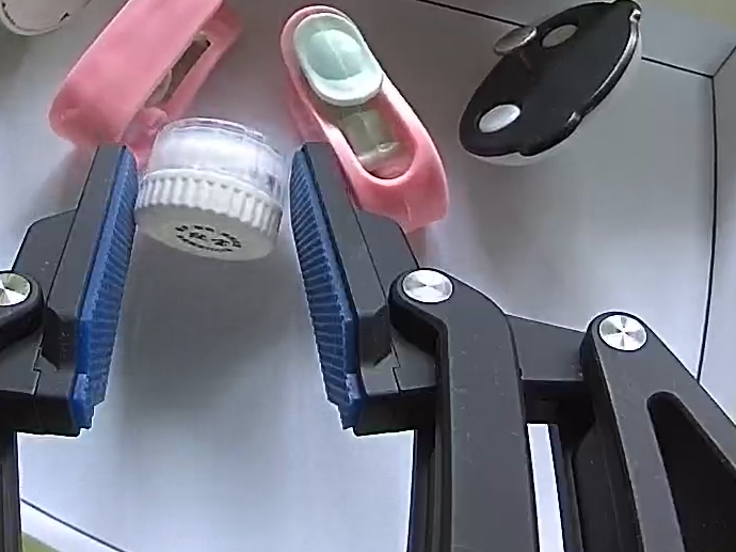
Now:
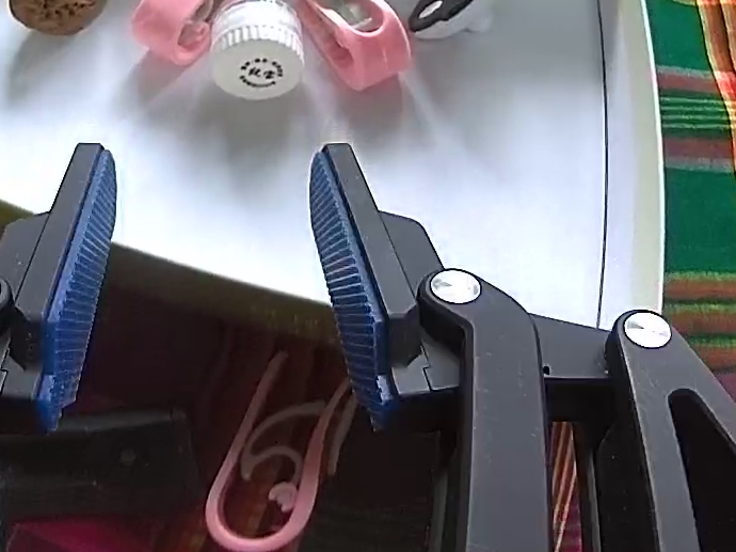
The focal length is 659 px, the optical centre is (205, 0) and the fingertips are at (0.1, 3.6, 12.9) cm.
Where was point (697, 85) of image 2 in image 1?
out of view
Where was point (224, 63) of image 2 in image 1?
[154, 220]
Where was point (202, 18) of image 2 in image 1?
[157, 102]
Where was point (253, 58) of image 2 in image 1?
[193, 224]
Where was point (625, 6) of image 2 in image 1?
out of view
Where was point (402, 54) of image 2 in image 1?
[438, 204]
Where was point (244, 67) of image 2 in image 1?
[182, 230]
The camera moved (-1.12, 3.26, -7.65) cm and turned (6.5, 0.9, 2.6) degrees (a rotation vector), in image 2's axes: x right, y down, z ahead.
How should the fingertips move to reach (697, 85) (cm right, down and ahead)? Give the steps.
In image 1: out of view, so can't triangulate
Estimated depth ≈ 17.5 cm
Right of the camera ≈ 16.6 cm
Down from the camera ≈ 2.9 cm
From the fingertips = (right, down, depth) - fingertips = (16.6, 2.9, 17.5) - (0.1, 3.6, 12.9) = (16.5, -0.7, 4.6) cm
Is that point where the fingertips would close? no
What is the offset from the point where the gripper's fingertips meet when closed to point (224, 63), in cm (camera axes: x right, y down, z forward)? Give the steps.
In image 1: (154, 220)
Lens distortion: small
Corrected for the turn = (154, 220) rotated by (-6.5, -0.9, -2.6) degrees = (153, 310)
Shift in y = 310 - 63 = 247 px
Pixels from centre = 310 - 0 = 310 px
Depth = (focal length · move down - pixels from centre · move ahead) / shift = (659 · 3.26 - 310 · (-7.65)) / 247 = (2148.34 - (-2371.5)) / 247 = 4519.84 / 247 = 18.3 cm
Right of the camera = (x - centre x) · depth / focal length = (224 - 205) · 18.3 / 659 = 0.5 cm
Down from the camera = (y - centre y) · depth / focal length = (63 - 0) · 18.3 / 659 = 1.7 cm
From the fingertips = (right, down, depth) - fingertips = (0.5, 1.7, 18.3) - (0.1, 3.6, 12.9) = (0.4, -1.9, 5.4) cm
Is that point where the fingertips would close? no
